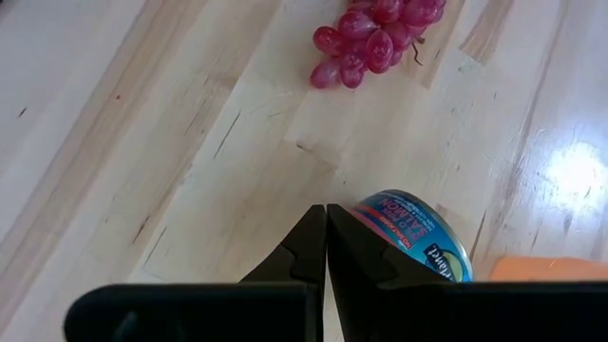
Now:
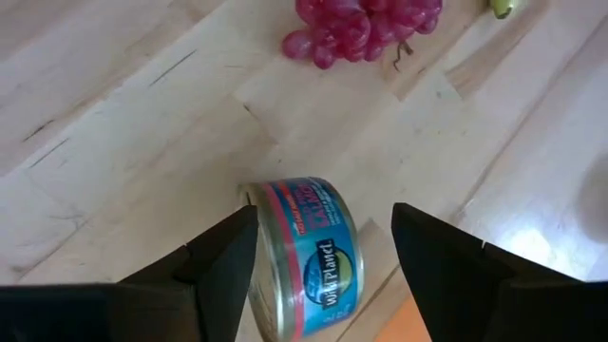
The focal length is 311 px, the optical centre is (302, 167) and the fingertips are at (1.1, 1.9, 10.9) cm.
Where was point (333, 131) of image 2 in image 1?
[380, 138]
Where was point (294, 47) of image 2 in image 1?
[322, 79]
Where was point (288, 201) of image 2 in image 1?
[384, 223]
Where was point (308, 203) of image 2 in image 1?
[401, 218]
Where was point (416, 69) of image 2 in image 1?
[433, 54]
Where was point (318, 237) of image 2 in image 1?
[424, 246]
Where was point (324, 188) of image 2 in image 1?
[406, 199]
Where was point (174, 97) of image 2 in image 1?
[237, 160]
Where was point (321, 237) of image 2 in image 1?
[426, 245]
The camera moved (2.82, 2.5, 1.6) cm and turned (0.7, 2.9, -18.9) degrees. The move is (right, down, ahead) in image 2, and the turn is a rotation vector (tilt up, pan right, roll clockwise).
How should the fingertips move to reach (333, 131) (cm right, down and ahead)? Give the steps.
Match in image 1: (380, 138)
Lens distortion: small
With the camera's turn undone = (380, 138) rotated by (-0.7, -2.9, 18.9) degrees = (368, 166)
Parallax in x = 368 − 333 = 35 px
Pixels from centre = 368 − 302 = 66 px
Depth = (focal length × move right − pixels from centre × move ahead) ÷ parallax = (311 × 2.82 − 66 × 1.6) ÷ 35 = (877.02 − 105.6) ÷ 35 = 771.42 ÷ 35 = 22.0 cm
Right of the camera = (x − centre x) × depth ÷ focal length = (333 − 302) × 22.0 ÷ 311 = 2.2 cm
Down from the camera = (y − centre y) × depth ÷ focal length = (131 − 167) × 22.0 ÷ 311 = -2.5 cm
From the fingertips = (right, down, depth) − fingertips = (2.2, -2.5, 22.0) − (1.1, 1.9, 10.9) = (1.1, -4.4, 11.1) cm
Between the fingers? no
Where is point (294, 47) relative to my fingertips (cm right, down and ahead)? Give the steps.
Match in image 1: (322, 79)
Lens distortion: small
With the camera's turn undone = (322, 79) rotated by (-0.7, -2.9, 18.9) degrees = (333, 92)
Parallax in y = 92 − 47 = 45 px
Pixels from centre = 92 − 167 = -75 px
Depth = (focal length × move down − pixels from centre × move ahead) ÷ parallax = (311 × 2.5 − (-75) × 1.6) ÷ 45 = (777.5 − (-120)) ÷ 45 = 897.5 ÷ 45 = 19.9 cm
Right of the camera = (x − centre x) × depth ÷ focal length = (294 − 302) × 19.9 ÷ 311 = -0.5 cm
Down from the camera = (y − centre y) × depth ÷ focal length = (47 − 167) × 19.9 ÷ 311 = -7.7 cm
From the fingertips = (right, down, depth) − fingertips = (-0.5, -7.7, 19.9) − (1.1, 1.9, 10.9) = (-1.6, -9.6, 9.0) cm
Between the fingers? no
